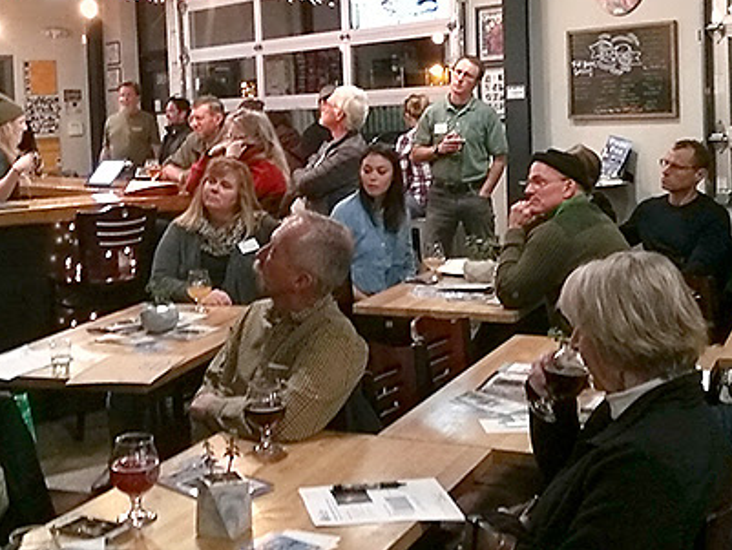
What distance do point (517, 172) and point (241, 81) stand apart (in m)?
3.89

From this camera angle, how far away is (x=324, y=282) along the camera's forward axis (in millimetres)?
3128

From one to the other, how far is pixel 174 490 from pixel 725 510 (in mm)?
1103

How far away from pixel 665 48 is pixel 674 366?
18.0 feet

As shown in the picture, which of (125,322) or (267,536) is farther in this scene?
(125,322)

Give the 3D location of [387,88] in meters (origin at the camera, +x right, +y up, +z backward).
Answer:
(0.17, 1.48, -9.40)

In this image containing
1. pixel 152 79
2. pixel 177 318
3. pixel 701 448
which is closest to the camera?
pixel 701 448

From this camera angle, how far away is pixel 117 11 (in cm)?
1207

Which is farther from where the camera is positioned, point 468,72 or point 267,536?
point 468,72

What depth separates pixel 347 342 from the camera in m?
2.97

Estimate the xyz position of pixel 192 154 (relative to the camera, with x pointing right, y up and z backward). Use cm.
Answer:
(-126, 87, -862)

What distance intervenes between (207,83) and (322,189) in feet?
17.4

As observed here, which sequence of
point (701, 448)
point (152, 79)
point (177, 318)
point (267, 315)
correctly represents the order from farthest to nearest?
point (152, 79), point (177, 318), point (267, 315), point (701, 448)

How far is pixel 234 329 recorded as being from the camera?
11.2ft

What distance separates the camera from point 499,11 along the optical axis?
27.2ft

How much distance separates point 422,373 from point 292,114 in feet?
22.6

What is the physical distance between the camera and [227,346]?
341 cm

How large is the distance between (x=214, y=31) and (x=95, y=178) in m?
3.64

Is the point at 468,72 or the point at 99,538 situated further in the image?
the point at 468,72

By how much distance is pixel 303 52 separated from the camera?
10217 millimetres

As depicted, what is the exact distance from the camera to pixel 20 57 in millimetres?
11996

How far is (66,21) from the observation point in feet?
40.4

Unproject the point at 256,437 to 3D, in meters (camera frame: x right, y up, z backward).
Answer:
(-0.26, -0.39, -2.83)
